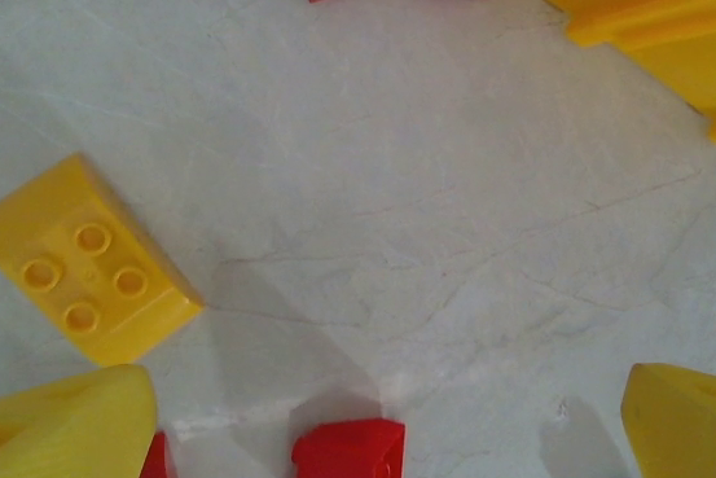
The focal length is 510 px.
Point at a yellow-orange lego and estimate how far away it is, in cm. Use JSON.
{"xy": [62, 236], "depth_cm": 14.0}
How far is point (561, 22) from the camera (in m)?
0.206
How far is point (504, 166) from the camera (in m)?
0.204
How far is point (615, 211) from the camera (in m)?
0.223
